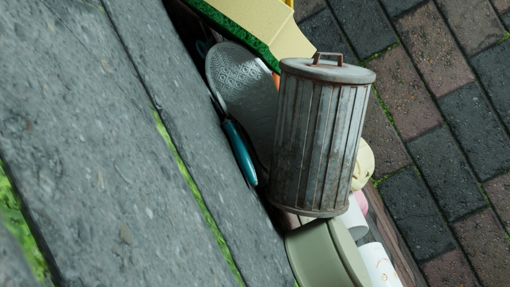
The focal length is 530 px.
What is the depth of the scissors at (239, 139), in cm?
73.0
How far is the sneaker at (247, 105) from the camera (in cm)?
81.6
